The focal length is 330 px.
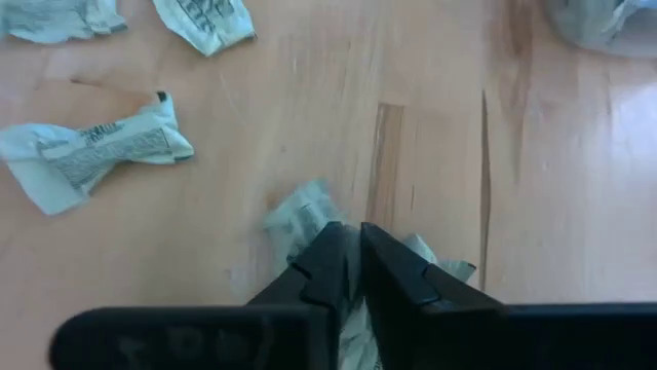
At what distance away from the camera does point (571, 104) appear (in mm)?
140

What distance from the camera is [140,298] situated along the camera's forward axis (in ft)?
0.355

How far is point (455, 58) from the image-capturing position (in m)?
0.142

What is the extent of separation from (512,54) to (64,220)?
0.615ft

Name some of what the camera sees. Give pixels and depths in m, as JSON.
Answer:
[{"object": "crumpled green-and-white sweetener packet", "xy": [298, 218], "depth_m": 0.110}]

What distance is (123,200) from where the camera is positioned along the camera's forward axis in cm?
11.6

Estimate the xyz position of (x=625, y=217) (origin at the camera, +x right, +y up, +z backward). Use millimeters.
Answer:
(116, -13, -128)

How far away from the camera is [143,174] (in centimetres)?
11.9

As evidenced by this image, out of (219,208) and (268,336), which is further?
(219,208)

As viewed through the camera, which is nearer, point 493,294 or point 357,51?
point 493,294

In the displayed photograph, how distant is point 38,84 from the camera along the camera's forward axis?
0.125 metres

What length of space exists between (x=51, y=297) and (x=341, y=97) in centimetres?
12.1

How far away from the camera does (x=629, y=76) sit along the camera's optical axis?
146 millimetres

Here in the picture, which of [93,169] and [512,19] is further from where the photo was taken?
[512,19]

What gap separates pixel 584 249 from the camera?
0.124 meters

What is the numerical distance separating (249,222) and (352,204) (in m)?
0.037

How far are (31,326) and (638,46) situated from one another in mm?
250

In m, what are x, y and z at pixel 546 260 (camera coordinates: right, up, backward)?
(0.081, -0.028, -0.121)
